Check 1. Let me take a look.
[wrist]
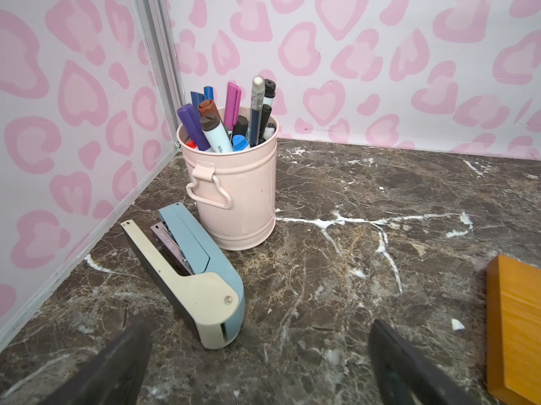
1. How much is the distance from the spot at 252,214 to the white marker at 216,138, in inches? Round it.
roughly 3 inches
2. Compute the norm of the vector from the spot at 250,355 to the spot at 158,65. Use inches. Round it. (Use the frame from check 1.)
roughly 18 inches
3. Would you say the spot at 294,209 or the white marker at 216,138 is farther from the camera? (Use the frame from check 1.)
the spot at 294,209
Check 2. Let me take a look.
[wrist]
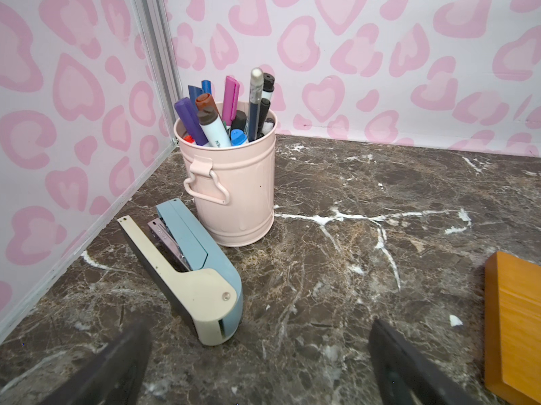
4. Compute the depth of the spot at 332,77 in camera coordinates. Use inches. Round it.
roughly 16 inches
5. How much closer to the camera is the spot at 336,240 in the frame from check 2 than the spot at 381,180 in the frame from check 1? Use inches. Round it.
3 inches
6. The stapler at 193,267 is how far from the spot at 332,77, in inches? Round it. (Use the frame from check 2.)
roughly 15 inches
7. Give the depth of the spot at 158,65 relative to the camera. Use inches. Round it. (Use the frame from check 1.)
roughly 16 inches
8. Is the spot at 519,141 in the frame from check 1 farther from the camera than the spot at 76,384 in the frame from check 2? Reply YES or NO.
YES
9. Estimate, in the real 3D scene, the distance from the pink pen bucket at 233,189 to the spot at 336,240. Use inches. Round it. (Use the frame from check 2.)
roughly 5 inches
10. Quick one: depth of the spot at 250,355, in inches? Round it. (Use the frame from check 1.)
roughly 7 inches
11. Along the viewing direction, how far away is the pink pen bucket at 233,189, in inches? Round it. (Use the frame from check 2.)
roughly 8 inches
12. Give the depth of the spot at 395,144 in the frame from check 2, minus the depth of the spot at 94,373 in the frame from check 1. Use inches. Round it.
14 inches
